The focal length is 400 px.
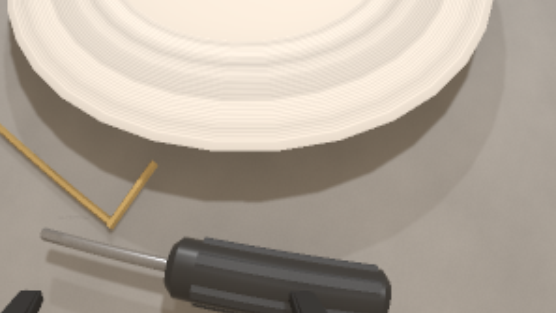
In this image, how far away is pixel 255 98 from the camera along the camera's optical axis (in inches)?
5.70

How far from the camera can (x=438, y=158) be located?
0.156 metres

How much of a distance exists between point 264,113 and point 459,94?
0.294ft

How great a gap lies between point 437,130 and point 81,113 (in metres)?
0.152

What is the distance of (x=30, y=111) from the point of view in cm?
15.6

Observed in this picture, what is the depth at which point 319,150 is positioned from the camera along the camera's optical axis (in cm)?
15.5

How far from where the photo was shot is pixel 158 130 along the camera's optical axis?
0.134m

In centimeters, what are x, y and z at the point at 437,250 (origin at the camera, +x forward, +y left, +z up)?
(14.7, -6.4, -3.6)

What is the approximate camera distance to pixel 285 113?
0.141 meters

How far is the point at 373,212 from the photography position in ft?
0.491

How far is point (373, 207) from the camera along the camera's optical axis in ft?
0.493

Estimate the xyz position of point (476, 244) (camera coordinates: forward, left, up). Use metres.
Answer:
(0.148, -0.082, -0.035)

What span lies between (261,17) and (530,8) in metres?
0.150
